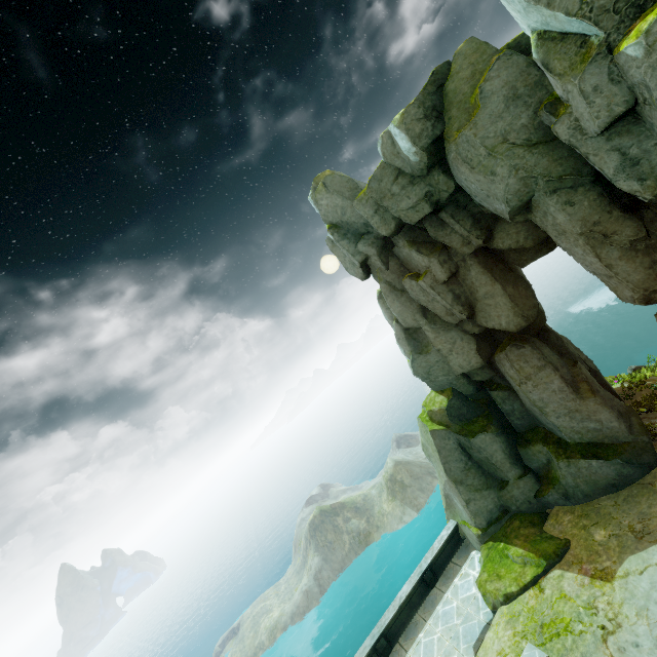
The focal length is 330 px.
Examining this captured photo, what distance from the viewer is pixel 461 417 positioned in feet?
59.0

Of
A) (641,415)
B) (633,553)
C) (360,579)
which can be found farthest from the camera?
(360,579)

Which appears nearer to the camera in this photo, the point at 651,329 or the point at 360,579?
the point at 360,579

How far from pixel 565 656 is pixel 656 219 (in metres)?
12.9

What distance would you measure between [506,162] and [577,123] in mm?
1857

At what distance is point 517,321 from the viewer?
14461mm

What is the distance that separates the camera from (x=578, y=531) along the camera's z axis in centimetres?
1302

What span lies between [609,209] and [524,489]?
13.3m

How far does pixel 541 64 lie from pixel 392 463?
170 ft

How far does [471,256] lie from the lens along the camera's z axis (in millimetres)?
14008

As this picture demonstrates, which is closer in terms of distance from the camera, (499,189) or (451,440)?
(499,189)

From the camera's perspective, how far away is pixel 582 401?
14.2 metres

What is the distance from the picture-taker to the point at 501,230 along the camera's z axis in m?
12.4

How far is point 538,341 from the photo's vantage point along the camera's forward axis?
15.3 meters

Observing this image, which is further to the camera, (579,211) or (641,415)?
(641,415)

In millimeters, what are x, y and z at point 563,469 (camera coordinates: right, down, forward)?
(10237, 6160, 14336)

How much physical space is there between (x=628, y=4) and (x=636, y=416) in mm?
14543

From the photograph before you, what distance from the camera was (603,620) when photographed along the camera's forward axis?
10086 mm

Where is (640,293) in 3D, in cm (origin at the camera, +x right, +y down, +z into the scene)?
(870, -99, 917)

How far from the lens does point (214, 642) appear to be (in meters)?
77.0

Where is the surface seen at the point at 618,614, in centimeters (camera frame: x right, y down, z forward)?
(878, 866, 995)

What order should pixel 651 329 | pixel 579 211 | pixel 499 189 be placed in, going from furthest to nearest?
1. pixel 651 329
2. pixel 499 189
3. pixel 579 211

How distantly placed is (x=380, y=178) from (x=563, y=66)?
7017 millimetres
